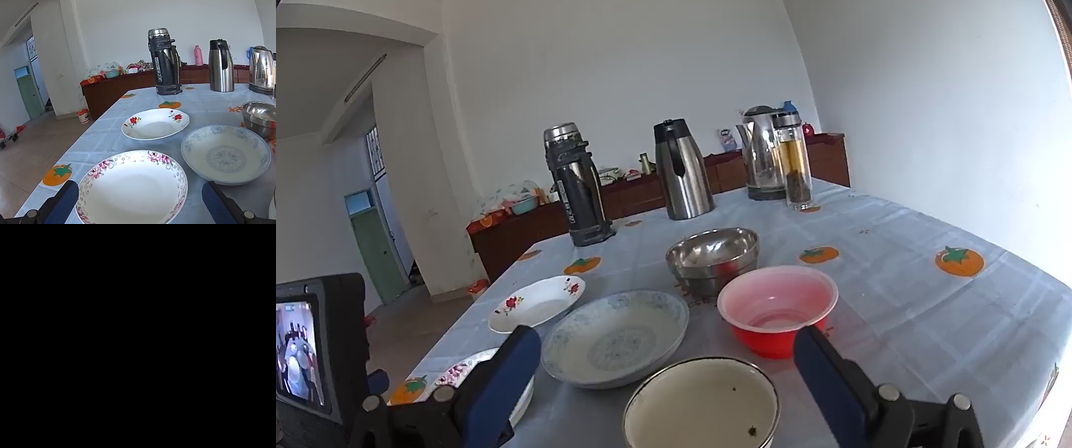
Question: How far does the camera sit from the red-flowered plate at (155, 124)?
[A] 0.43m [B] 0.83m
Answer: A

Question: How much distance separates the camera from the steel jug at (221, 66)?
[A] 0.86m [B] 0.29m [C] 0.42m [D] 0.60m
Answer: D

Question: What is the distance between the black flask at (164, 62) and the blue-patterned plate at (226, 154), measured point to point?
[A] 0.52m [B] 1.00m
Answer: A

